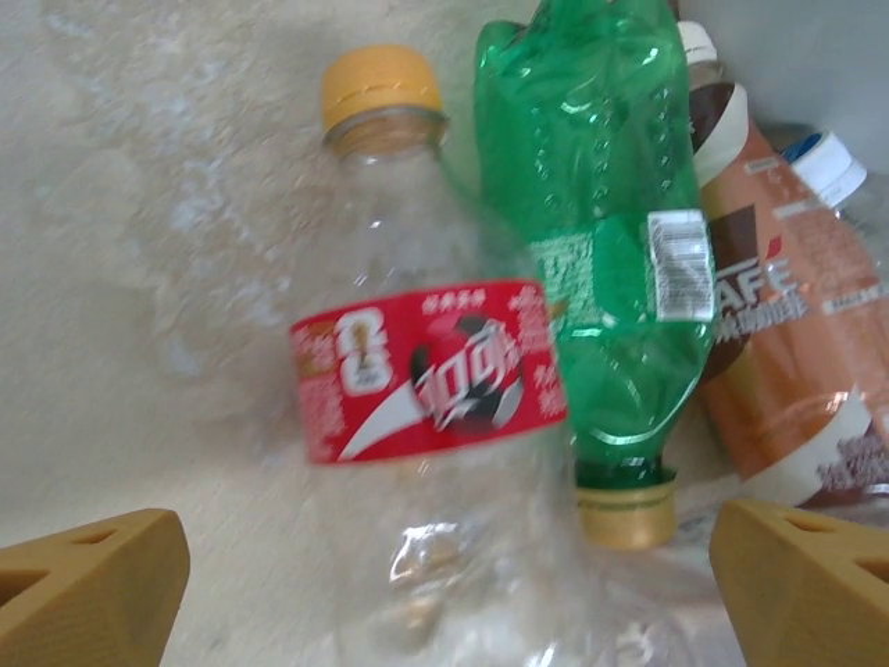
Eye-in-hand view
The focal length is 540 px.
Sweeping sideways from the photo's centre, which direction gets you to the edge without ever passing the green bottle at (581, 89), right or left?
left
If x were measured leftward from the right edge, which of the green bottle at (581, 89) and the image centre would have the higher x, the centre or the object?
the centre
